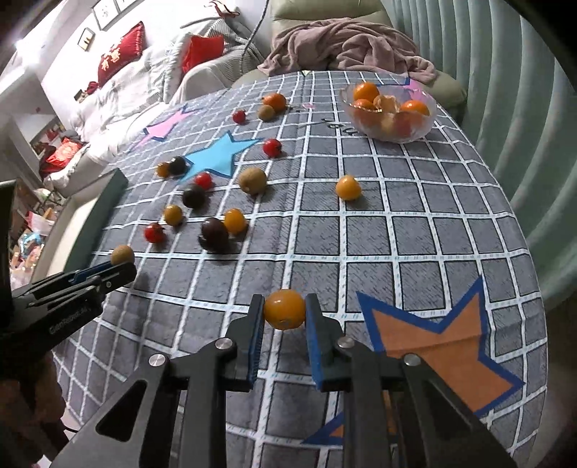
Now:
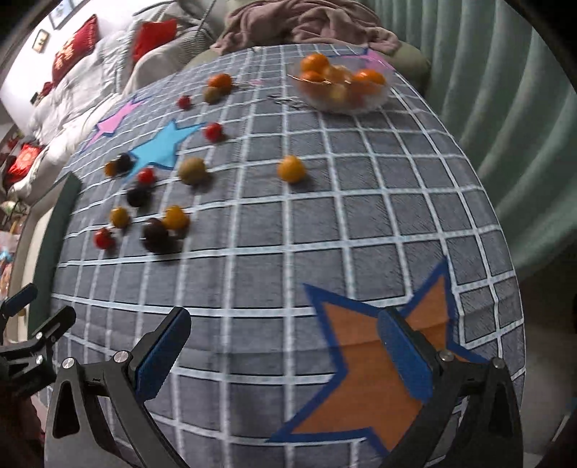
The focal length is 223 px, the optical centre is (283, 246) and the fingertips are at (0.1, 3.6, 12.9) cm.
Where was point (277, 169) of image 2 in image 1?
[334, 187]
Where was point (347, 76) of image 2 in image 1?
[396, 106]
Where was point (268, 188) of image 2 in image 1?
[325, 204]
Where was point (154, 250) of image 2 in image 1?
[209, 249]
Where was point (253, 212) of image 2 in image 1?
[311, 224]
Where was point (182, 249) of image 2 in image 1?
[240, 251]
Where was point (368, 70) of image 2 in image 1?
[414, 101]
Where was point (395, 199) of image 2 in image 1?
[438, 222]
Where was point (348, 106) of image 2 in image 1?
[397, 135]
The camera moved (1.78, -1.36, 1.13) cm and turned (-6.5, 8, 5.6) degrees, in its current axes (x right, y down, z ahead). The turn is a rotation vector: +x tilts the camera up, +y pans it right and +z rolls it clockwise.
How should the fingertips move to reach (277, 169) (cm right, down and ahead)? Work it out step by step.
Same point in image 1: (334, 187)
Lens distortion: too large to triangulate
Estimated depth ≈ 18.3 cm
Right of the camera ≈ -0.5 cm
Down from the camera ≈ -6.6 cm
Offset = (right, down, depth) - fingertips = (-0.5, -6.6, 18.3) - (0.1, 3.6, 12.9) = (-0.6, -10.2, 5.4) cm
If I closed now, would that point be between the fingertips? no
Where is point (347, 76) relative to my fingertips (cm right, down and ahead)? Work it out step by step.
Same point in image 1: (396, 106)
Lens distortion: too large to triangulate
Estimated depth ≈ 17.0 cm
Right of the camera ≈ 6.5 cm
Down from the camera ≈ -17.3 cm
Offset = (right, down, depth) - fingertips = (6.5, -17.3, 17.0) - (0.1, 3.6, 12.9) = (6.4, -20.9, 4.1) cm
If I closed now, would that point be between the fingertips? no
